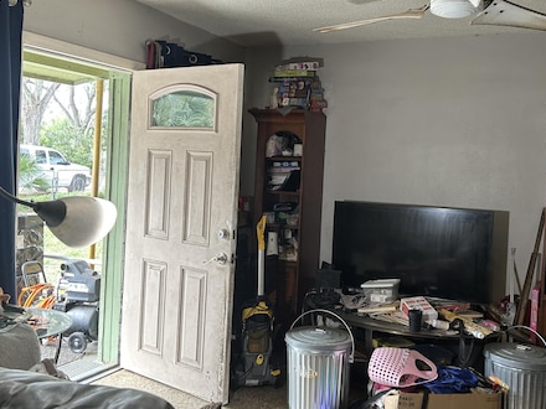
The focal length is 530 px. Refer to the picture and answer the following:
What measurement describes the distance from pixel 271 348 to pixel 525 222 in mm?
1963

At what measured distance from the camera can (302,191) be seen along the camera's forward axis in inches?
156

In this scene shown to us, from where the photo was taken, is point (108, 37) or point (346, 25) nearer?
point (346, 25)

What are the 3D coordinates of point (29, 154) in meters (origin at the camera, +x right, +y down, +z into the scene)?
(-2.47, -0.51, 5.38)

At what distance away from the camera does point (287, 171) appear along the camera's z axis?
405 cm

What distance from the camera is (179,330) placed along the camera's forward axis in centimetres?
335

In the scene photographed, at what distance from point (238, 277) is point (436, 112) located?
6.26 feet

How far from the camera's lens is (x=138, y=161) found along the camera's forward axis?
350cm

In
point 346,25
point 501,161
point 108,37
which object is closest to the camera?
point 346,25

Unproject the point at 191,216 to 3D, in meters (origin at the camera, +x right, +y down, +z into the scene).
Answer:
(-0.50, 0.07, 3.29)

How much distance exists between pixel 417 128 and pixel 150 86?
2.00m

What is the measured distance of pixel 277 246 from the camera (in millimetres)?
3997

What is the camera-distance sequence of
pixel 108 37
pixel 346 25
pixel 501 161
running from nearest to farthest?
pixel 346 25 → pixel 108 37 → pixel 501 161

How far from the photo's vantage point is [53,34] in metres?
2.84

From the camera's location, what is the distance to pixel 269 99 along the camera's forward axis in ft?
14.7

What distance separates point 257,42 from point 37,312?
114 inches

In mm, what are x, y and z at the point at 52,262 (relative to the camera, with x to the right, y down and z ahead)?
(-2335, 609, 5689)

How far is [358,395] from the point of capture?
11.7ft

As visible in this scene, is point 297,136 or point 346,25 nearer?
point 346,25

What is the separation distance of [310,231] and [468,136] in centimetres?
137

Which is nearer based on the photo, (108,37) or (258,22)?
(108,37)

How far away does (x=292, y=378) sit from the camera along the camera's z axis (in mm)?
3165

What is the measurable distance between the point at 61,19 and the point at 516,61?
3.00 m
